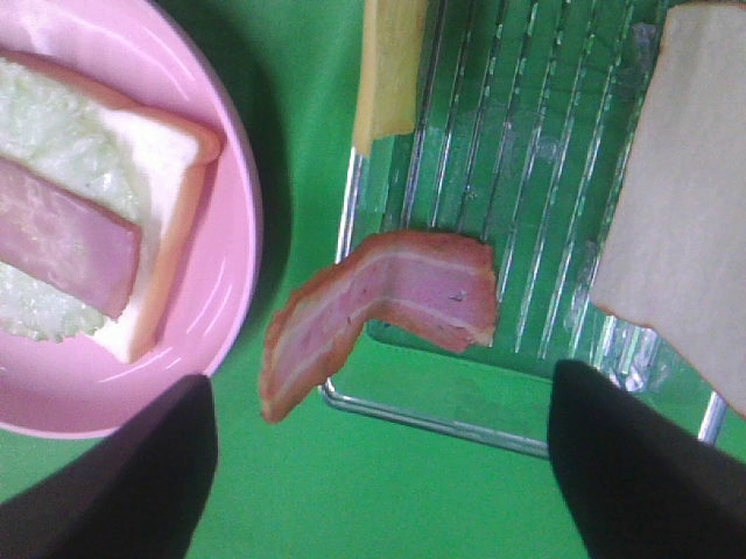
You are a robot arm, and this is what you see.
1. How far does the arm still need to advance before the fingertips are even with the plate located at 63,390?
Roughly 13.7 cm
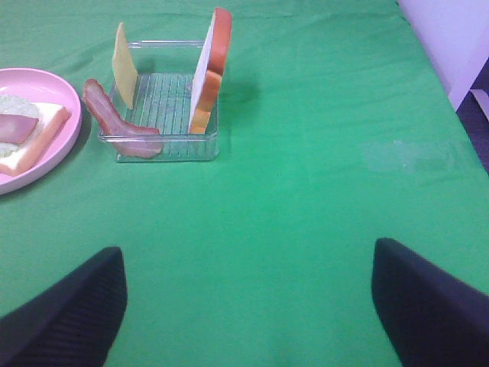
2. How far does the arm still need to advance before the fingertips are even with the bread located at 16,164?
Roughly 30.4 cm
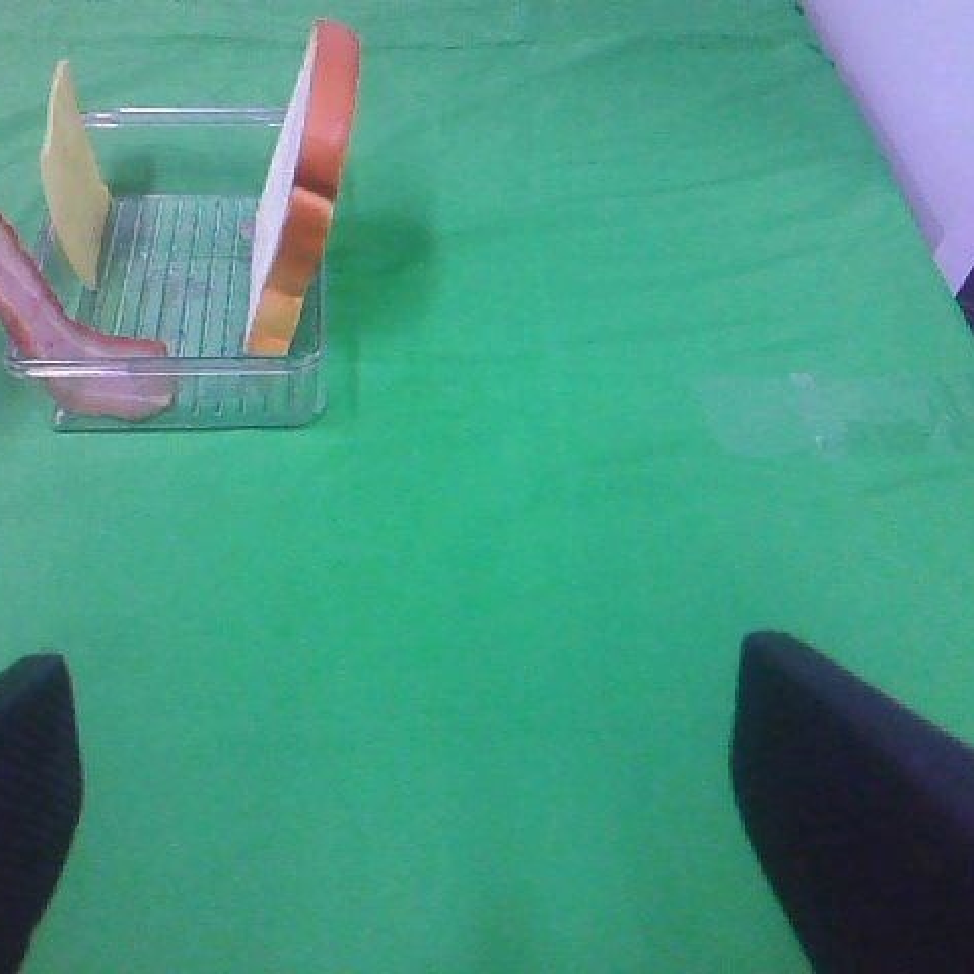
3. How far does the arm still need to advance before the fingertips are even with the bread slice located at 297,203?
Roughly 32.6 cm
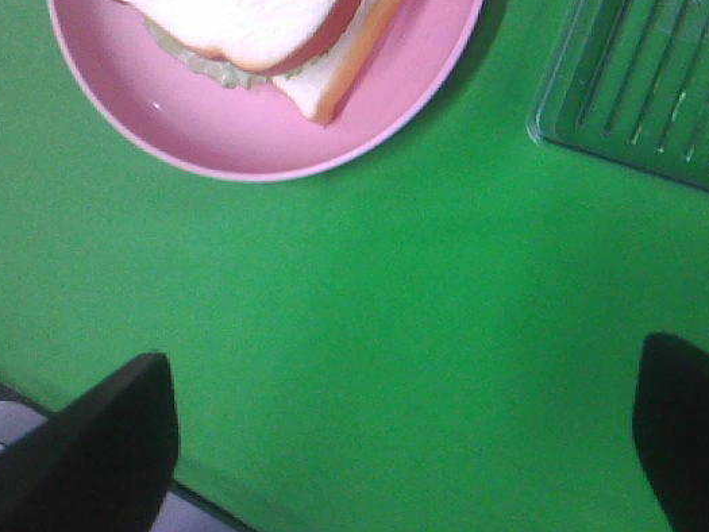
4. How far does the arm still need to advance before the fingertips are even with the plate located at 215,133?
Roughly 20.5 cm
